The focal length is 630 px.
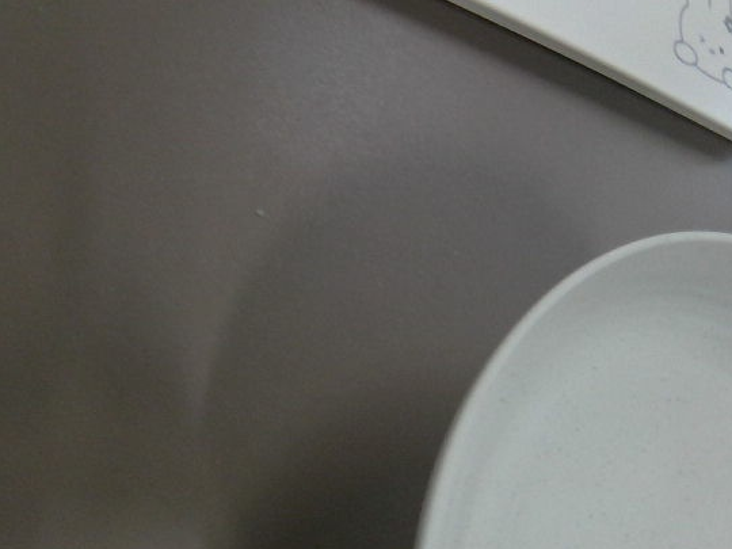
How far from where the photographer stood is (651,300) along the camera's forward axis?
19.3 cm

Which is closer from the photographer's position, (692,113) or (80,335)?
(80,335)

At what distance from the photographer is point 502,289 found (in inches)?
9.55

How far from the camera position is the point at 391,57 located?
23.1cm

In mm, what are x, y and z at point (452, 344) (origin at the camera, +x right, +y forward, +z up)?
(31, 227, -26)

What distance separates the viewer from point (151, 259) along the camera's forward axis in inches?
7.08

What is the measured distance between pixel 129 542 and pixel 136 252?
0.08 meters

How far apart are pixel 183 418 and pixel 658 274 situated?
146 millimetres

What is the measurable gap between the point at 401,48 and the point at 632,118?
0.13 meters

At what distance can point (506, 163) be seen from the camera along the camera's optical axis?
252 millimetres

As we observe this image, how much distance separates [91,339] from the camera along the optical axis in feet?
0.56

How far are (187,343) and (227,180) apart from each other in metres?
0.05

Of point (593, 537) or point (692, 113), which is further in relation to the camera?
point (692, 113)

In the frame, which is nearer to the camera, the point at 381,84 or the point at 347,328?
the point at 347,328

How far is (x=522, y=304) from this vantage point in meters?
0.25

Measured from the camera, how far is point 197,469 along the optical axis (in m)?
0.18

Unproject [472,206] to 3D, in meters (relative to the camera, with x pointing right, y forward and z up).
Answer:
(0.041, 0.241, 0.026)

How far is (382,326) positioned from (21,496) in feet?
0.38

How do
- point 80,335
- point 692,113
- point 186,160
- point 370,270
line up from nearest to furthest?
point 80,335 < point 186,160 < point 370,270 < point 692,113

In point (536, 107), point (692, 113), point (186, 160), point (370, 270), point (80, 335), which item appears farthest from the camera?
point (692, 113)

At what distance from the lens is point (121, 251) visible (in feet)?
0.58

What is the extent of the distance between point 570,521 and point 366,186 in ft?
0.41

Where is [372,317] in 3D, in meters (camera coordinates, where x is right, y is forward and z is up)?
(0.002, 0.213, -0.015)
